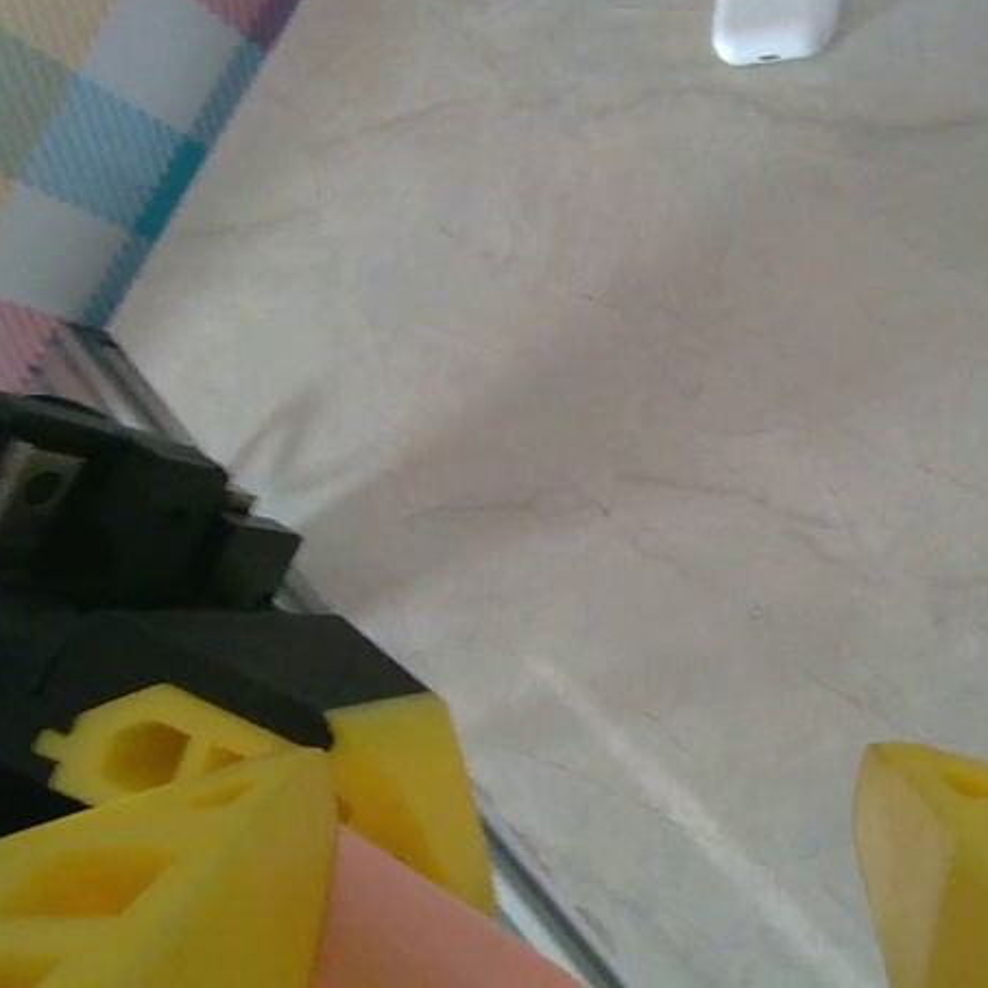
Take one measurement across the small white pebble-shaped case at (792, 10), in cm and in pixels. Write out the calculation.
Actual size ≈ 5.8 cm
Edge pixels: (714, 22), (839, 3)
Apparent size = sqrt((839 - 714)^2 + (22 - 3)^2) = 126 px
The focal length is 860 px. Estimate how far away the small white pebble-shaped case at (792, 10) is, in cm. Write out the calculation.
Depth = focal length * actual size / apparent size = 860 * 5.8 / 126 = 39.6 cm
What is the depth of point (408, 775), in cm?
12.5
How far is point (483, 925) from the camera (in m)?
0.10
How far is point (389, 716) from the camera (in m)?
0.13
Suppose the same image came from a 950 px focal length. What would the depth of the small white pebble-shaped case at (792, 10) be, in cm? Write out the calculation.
Depth = focal length * actual size / apparent size = 950 * 5.8 / 126 = 43.7 cm
